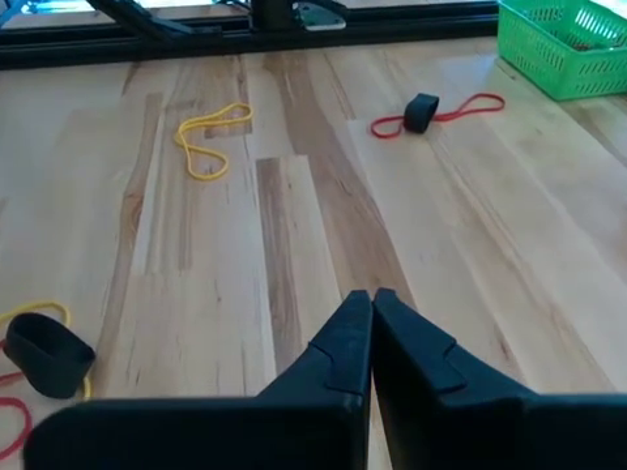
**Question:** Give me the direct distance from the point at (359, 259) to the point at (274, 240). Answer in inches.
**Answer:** approx. 2.4 in

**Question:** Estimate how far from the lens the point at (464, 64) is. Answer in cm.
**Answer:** approx. 48.9 cm

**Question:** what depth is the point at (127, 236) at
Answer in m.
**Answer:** approx. 0.305 m

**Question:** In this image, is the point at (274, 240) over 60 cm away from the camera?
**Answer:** no

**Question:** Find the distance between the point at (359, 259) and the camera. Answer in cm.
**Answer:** approx. 28.4 cm

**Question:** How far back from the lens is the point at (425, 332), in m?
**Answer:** approx. 0.077 m

